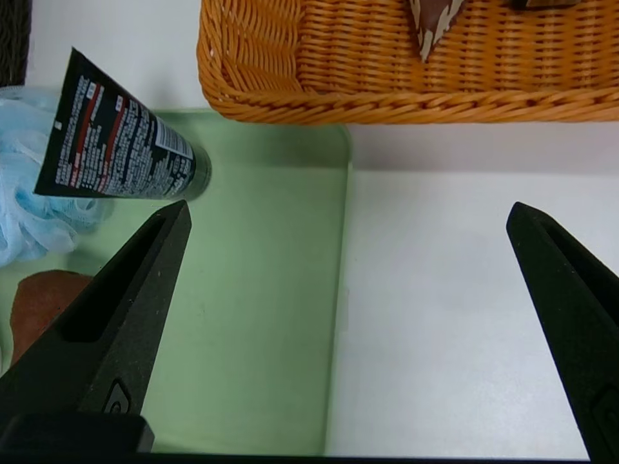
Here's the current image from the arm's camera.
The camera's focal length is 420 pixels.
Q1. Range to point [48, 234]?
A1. 30.4 centimeters

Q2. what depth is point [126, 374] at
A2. 8.3 centimeters

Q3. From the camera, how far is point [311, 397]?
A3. 29.9 centimeters

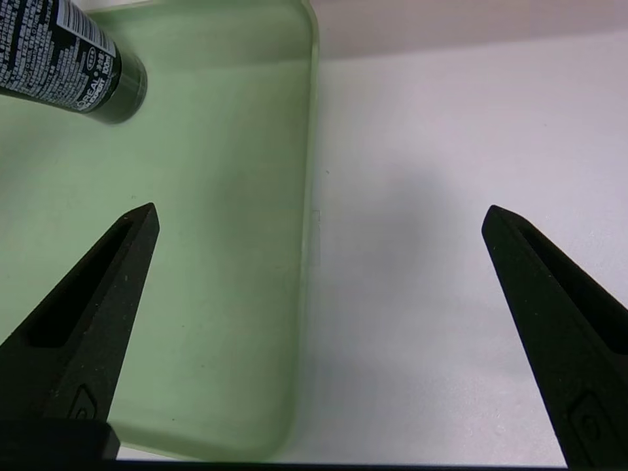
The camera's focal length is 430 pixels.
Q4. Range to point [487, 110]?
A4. 22.8 centimeters

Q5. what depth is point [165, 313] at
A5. 25.0 centimeters

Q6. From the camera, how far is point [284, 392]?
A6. 23.1 centimeters

